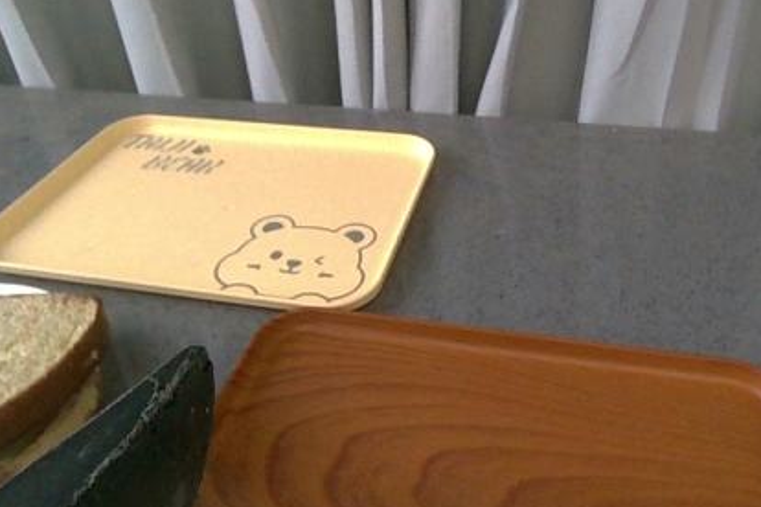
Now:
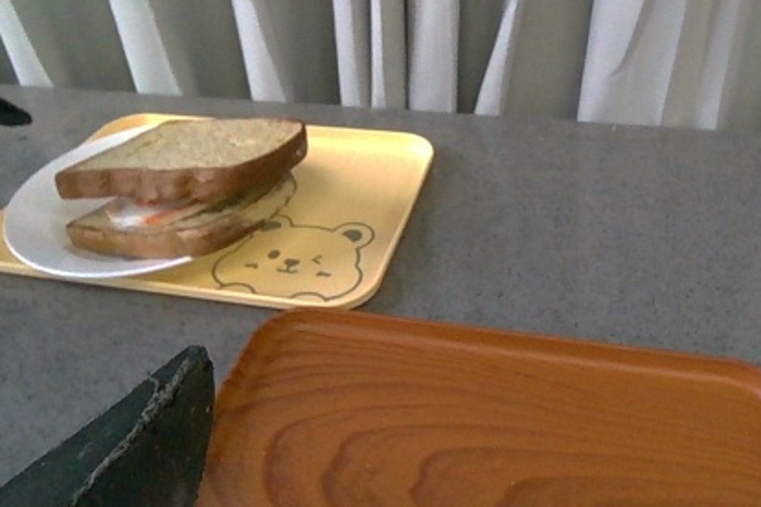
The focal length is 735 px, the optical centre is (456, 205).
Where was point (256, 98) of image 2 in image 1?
[258, 99]
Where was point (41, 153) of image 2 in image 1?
[43, 154]
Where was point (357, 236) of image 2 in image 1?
[359, 237]
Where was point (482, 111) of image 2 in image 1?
[483, 112]
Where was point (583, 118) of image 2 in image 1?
[584, 120]
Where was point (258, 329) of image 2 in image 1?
[260, 330]
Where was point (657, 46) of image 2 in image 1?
[657, 48]
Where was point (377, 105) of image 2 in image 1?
[379, 107]
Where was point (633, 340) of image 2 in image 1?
[634, 341]
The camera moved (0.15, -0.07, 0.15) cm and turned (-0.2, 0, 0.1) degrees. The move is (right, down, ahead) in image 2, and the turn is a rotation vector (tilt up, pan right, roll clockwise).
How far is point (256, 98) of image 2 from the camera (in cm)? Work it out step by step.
In image 1: (258, 99)
Lens distortion: small
Corrected for the turn = (258, 99) rotated by (0.2, 0, -0.1) degrees = (258, 97)
Disparity in x = 258 − 256 = 2 px, too small to triangulate
Depth by eye ≈ 74.4 cm
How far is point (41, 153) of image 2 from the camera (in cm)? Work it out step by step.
In image 1: (43, 154)
Lens distortion: small
Corrected for the turn = (43, 154) rotated by (0.2, 0, -0.1) degrees = (43, 152)
Disparity in x = 43 − 41 = 2 px, too small to triangulate
Depth by eye ≈ 65.6 cm
